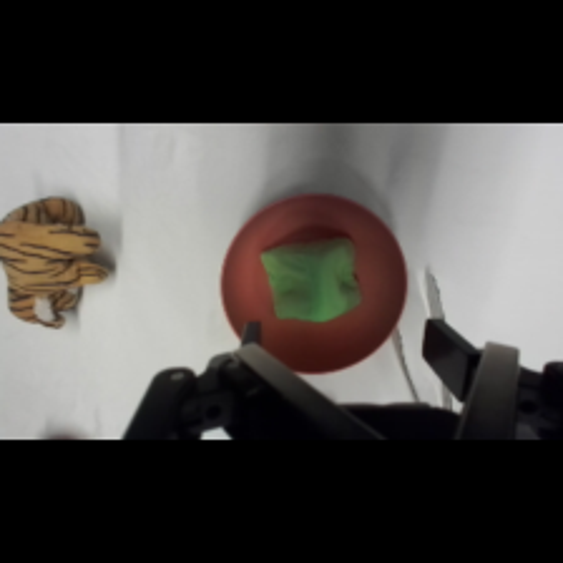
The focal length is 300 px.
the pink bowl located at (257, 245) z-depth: 12.7 inches
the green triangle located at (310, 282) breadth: 3.7 inches
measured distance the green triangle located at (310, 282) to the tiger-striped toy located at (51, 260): 9.6 inches
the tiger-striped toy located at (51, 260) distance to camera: 11.1 inches
